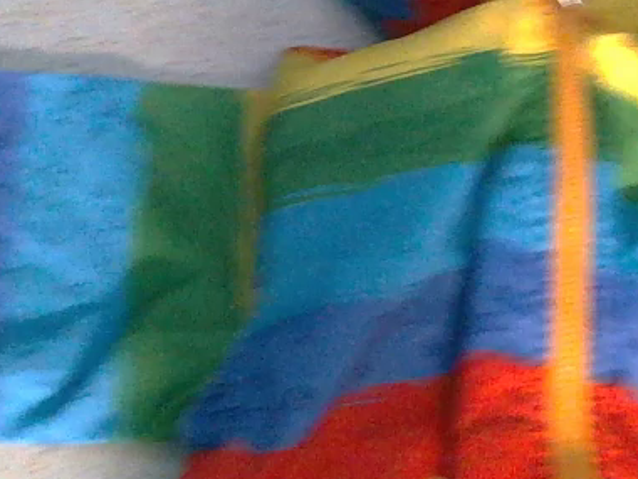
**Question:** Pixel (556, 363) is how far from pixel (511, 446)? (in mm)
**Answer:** 43

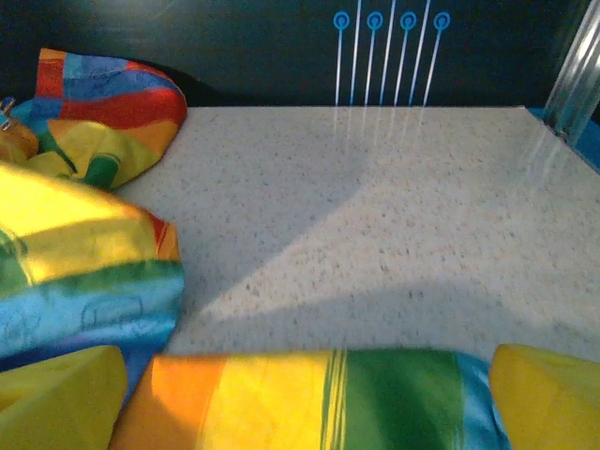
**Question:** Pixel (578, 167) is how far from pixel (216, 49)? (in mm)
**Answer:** 393

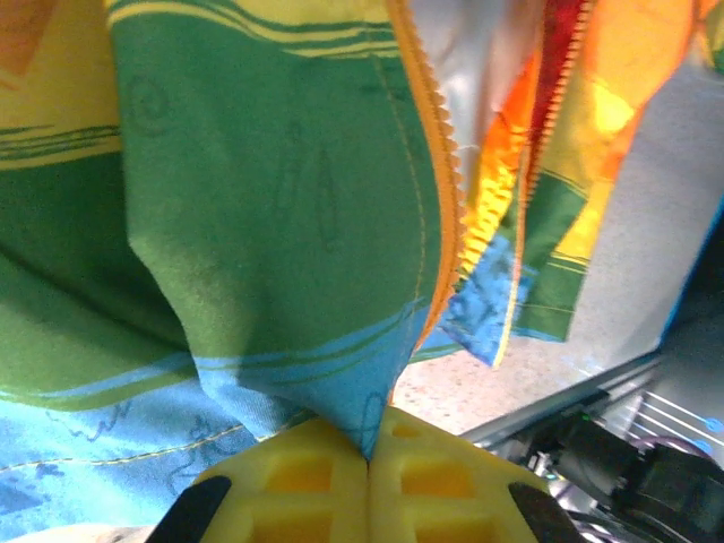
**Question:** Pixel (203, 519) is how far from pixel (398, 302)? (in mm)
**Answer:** 45

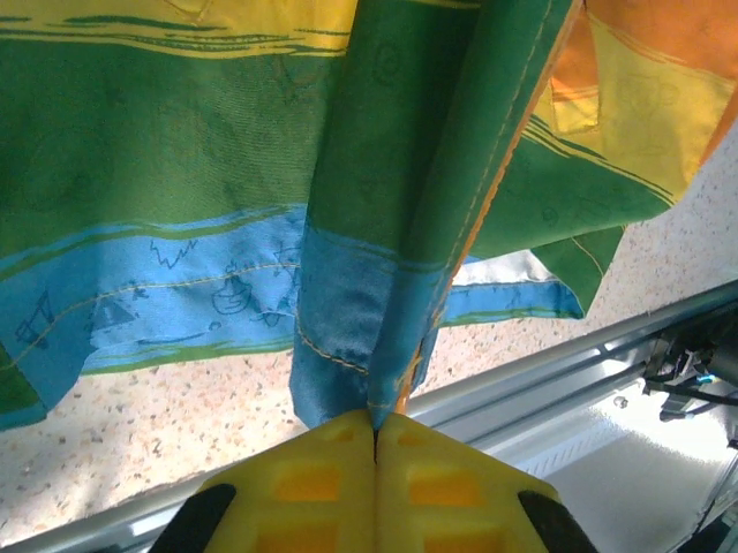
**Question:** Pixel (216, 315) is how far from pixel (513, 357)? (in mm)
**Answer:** 192

